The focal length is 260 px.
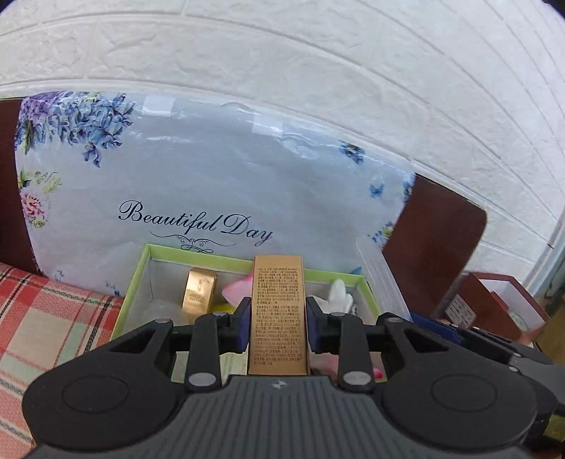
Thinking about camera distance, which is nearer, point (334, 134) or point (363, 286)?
point (334, 134)

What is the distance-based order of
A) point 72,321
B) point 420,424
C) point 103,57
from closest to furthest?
point 420,424, point 103,57, point 72,321

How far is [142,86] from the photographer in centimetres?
20.2

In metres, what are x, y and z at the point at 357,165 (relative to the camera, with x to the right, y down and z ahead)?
(0.084, -0.078, 0.263)

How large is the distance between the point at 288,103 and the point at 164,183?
0.15 m

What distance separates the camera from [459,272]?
393mm

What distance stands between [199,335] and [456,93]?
377 mm

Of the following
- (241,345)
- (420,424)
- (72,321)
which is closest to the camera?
(420,424)

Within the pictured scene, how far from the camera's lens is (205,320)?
94mm

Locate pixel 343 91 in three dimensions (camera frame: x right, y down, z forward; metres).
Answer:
(0.067, -0.154, 0.238)

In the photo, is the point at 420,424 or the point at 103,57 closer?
the point at 420,424

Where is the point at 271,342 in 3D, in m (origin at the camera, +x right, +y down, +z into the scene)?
(-0.004, 0.050, 0.120)

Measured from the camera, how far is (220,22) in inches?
7.18

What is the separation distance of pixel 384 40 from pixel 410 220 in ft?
0.74

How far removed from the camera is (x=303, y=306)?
132 mm

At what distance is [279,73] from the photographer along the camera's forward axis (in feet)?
0.72

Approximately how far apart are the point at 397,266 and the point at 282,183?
21.3 centimetres

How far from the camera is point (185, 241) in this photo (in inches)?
11.05

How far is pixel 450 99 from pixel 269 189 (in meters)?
0.26

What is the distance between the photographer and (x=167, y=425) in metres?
0.04

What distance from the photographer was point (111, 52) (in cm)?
17.3

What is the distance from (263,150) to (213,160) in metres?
0.05

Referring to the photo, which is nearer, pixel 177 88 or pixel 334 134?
pixel 177 88
